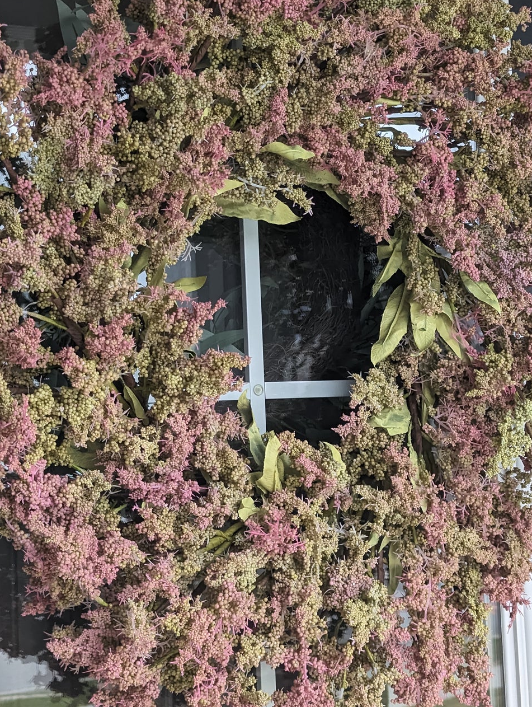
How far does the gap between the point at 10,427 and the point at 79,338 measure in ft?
0.41

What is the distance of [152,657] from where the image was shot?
1.07 m

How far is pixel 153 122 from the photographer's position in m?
1.04

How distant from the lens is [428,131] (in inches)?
47.8

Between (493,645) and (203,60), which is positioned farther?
(493,645)

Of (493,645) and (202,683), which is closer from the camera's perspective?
(202,683)

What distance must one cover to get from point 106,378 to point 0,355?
0.36 feet

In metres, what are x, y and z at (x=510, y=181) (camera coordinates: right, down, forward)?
(0.32, -0.22, 1.20)

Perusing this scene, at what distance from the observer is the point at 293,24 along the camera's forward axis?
3.56ft

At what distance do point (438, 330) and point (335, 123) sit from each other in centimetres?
29

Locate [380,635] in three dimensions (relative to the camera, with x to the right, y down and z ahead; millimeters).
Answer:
(137, 336, 1142)

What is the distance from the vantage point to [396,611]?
1171 millimetres

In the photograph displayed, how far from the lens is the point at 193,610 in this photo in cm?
104

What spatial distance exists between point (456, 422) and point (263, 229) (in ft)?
1.17

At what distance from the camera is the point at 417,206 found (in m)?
1.16

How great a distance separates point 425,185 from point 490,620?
2.11 ft

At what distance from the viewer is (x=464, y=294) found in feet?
3.93

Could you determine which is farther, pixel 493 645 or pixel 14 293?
pixel 493 645

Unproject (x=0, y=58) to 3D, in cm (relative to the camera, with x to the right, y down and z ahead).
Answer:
(-27, -30, 96)

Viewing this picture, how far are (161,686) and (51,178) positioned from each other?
610mm

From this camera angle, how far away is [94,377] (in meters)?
0.99
